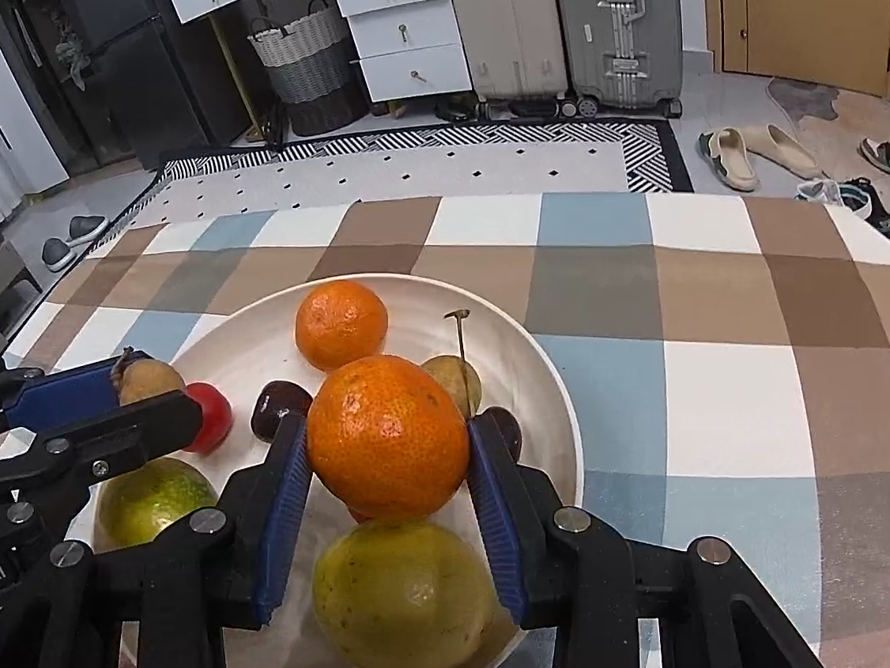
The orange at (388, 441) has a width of 40 millimeters.
